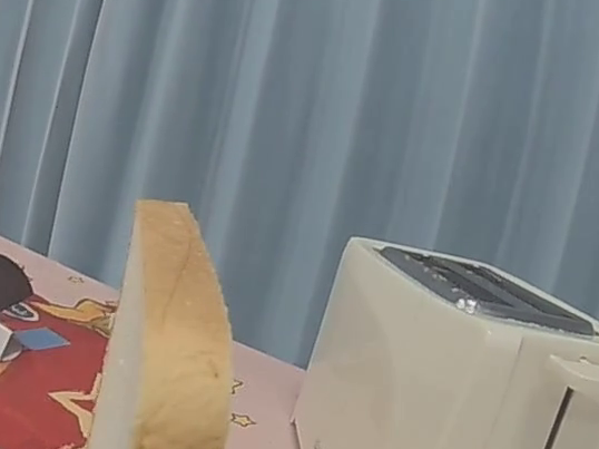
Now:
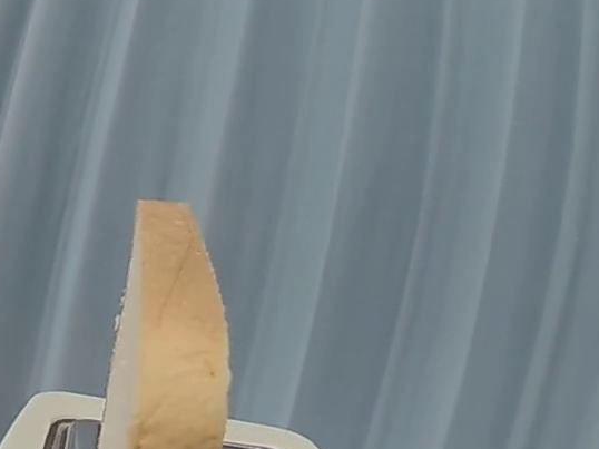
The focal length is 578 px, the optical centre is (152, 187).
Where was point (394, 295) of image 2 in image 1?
[508, 203]
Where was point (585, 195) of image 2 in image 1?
out of view
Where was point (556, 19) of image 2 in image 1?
out of view
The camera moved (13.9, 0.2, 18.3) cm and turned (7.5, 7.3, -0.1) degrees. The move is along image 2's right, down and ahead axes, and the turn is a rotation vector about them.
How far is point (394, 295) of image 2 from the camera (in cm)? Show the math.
Match in image 1: (508, 203)
Lens distortion: too large to triangulate
Depth by eye: about 63.4 cm
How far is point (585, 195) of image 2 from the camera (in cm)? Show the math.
Match in image 1: out of view, so can't triangulate
Depth by eye: about 53.7 cm
